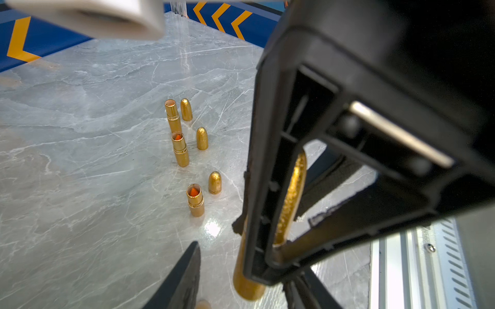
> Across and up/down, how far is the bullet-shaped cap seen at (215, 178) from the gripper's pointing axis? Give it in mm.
Left 35 mm and down 46 mm
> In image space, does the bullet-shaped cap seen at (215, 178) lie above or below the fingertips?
Above
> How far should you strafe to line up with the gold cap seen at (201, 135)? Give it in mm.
Left 63 mm
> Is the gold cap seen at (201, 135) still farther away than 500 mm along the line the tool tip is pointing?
No
